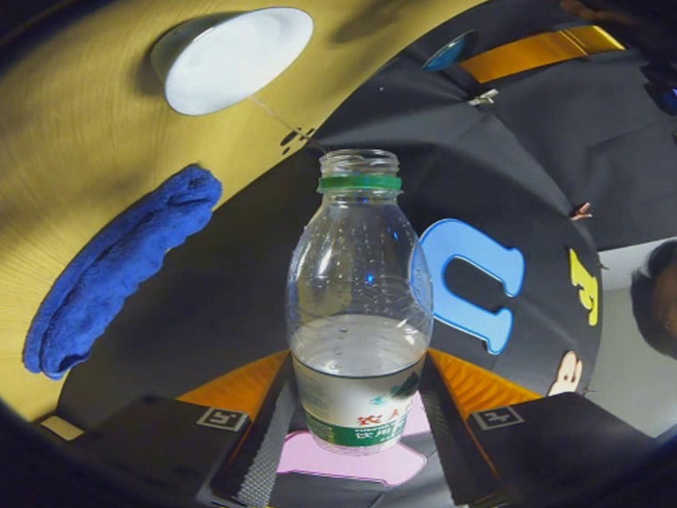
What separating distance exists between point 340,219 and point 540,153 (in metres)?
0.876

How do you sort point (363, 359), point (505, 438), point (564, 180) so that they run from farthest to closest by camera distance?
point (564, 180) > point (363, 359) > point (505, 438)

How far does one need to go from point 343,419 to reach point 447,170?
2.134ft

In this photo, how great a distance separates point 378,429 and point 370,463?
1.257ft

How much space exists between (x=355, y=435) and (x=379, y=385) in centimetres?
4.4

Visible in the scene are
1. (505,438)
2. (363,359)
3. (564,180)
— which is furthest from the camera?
(564,180)

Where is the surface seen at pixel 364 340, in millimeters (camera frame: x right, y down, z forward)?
(10, 38, 102)

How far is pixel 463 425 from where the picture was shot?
65 millimetres

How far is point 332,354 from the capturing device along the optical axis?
10.3 cm

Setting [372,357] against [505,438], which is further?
[372,357]

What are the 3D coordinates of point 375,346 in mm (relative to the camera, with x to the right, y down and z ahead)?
(14, 41, 101)

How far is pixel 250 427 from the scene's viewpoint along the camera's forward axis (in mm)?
68

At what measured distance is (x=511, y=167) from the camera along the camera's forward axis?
2.004 feet

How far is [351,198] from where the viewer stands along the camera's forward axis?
0.107m

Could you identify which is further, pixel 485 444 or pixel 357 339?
pixel 357 339

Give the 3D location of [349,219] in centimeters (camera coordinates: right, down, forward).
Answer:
(0.4, -1.6, 10.8)

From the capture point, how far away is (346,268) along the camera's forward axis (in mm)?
104

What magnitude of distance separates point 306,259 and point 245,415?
0.239 feet

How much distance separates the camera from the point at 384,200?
109mm

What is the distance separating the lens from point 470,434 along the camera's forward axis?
58 mm

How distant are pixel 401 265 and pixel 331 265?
0.027 metres

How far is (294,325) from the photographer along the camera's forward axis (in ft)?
0.373

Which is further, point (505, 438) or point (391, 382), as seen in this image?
point (391, 382)
